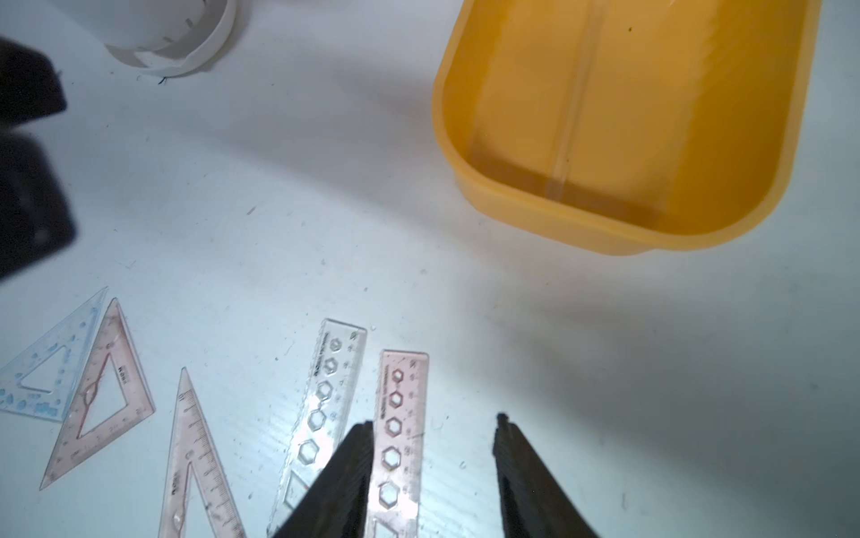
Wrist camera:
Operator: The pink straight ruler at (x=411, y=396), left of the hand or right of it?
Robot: left
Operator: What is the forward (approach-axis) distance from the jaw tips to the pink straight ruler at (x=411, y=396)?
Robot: around 73 millimetres
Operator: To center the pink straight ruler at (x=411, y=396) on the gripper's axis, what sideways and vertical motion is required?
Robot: 13 millimetres left, 65 millimetres down
